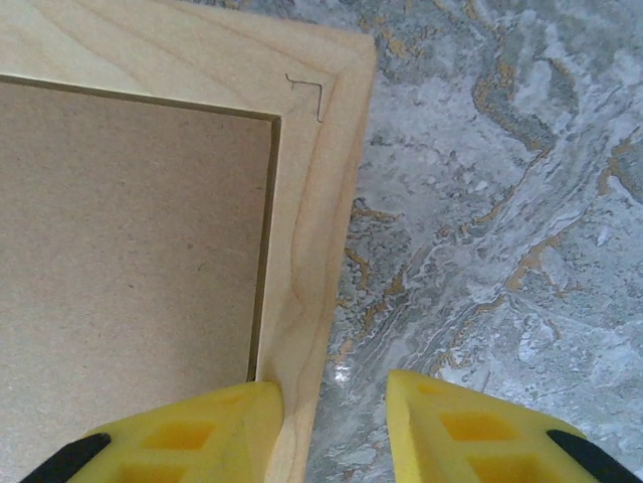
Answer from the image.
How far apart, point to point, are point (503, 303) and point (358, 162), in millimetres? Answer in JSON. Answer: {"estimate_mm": 59}
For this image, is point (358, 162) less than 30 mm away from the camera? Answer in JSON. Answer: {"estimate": false}
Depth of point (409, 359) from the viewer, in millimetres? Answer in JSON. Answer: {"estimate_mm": 110}
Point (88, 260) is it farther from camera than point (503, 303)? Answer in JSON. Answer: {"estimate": false}
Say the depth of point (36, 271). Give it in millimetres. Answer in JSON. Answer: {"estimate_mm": 83}
